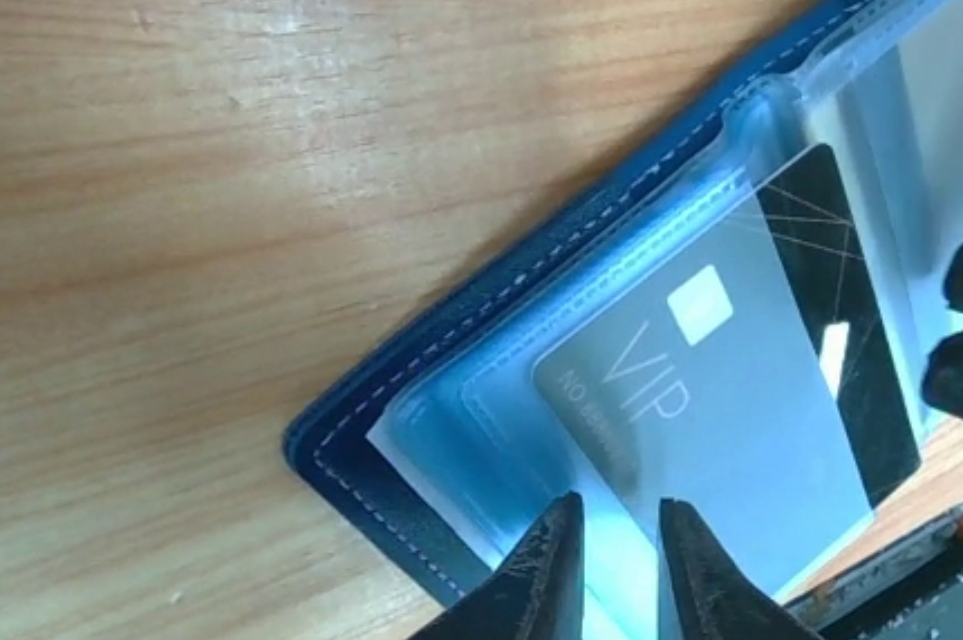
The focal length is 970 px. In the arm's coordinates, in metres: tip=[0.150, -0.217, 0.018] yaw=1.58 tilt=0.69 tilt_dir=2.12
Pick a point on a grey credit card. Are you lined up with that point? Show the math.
Grey credit card: pixel (715, 397)
Where the gripper would land if lowered straight down: (568, 474)
Error right in the picture ≈ 0.021 m
Error up in the picture ≈ 0.014 m
Picture right, in the arm's axes = (cos(yaw), sin(yaw)) = (cos(1.58), sin(1.58)) = (-0.009, 1.000)
Picture up, in the arm's axes = (-sin(yaw), cos(yaw)) = (-1.000, -0.009)
Move = error right × picture right + error up × picture up = 0.021 × (-0.009, 1.000) + 0.014 × (-1.000, -0.009) = (-0.014, 0.021) m
Goal = tip + move = (0.150, -0.217) + (-0.014, 0.021) = (0.136, -0.196) m
Distance to move = √((-0.014)² + 0.021²) = 0.025 m
Lined up (within 0.02 m)? 0.025 ≥ 0.02, so no
